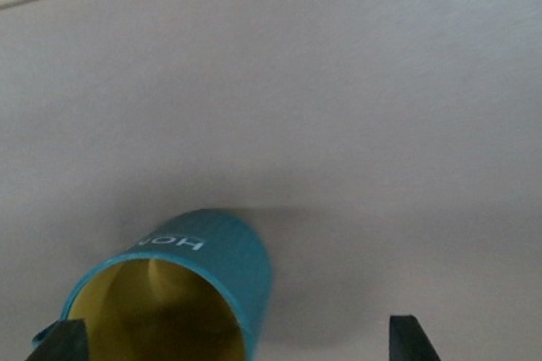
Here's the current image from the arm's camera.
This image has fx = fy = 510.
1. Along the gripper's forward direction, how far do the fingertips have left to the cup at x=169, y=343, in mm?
About 105 millimeters along the axis.
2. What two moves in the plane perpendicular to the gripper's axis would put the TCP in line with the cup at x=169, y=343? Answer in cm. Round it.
You'd move 4 centimeters left and 6 centimeters down.
